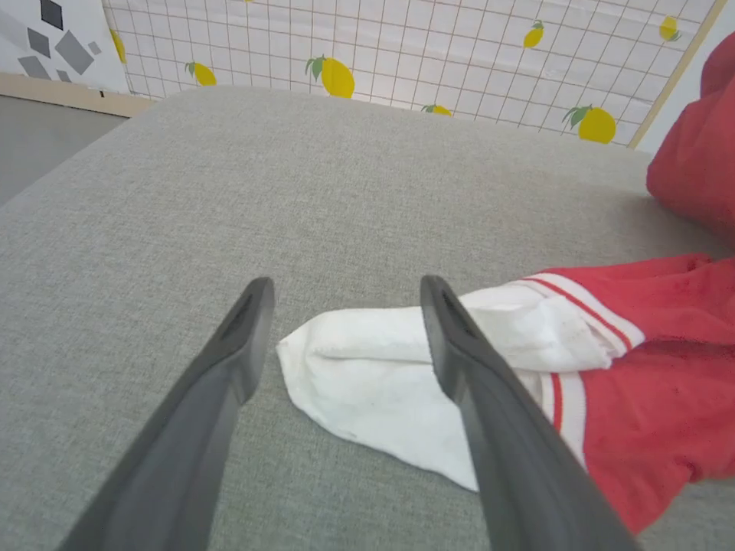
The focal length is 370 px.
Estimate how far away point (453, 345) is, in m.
0.079
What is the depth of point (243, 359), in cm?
8.1
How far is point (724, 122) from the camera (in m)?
0.182
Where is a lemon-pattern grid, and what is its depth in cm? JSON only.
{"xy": [552, 66], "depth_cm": 74.1}
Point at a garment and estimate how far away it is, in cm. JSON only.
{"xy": [661, 349], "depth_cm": 15.4}
